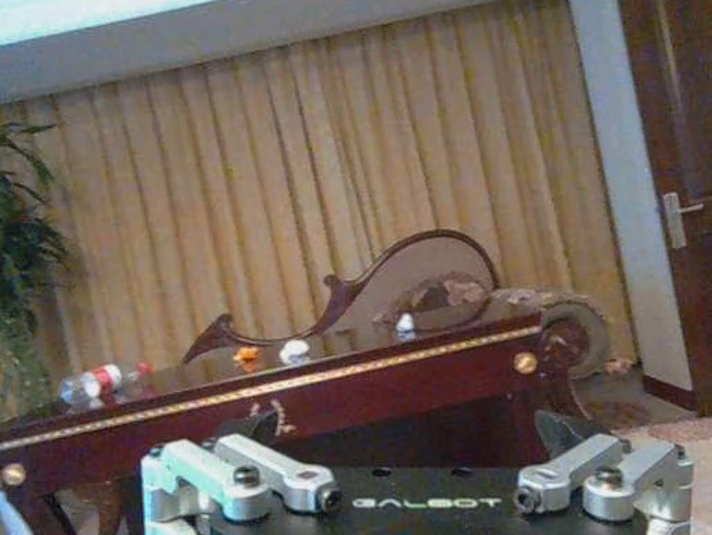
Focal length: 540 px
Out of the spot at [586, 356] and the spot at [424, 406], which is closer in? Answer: The spot at [424, 406]
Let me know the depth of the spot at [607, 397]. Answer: 2.80 m
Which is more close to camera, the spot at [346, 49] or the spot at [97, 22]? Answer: The spot at [97, 22]
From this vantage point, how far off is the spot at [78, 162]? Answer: 3.24 m
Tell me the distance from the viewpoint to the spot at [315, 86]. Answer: 3.19 m
